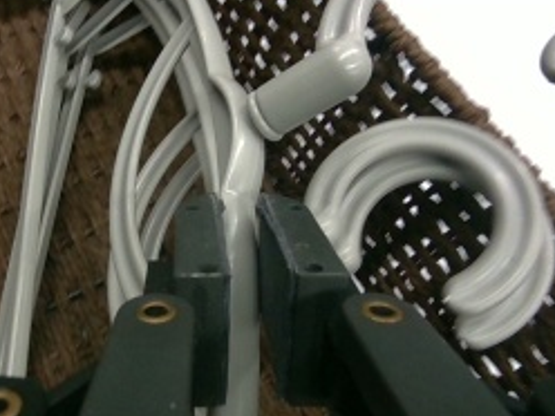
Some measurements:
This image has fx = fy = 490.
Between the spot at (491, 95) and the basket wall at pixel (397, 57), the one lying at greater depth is the spot at (491, 95).
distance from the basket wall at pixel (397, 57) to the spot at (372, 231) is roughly eight centimetres
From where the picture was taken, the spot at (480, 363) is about twenty centimetres away.
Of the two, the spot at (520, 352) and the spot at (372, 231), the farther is the spot at (372, 231).
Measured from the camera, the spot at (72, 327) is twenty centimetres away.
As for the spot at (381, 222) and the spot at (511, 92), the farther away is the spot at (511, 92).
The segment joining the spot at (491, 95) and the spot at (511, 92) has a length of two centimetres.
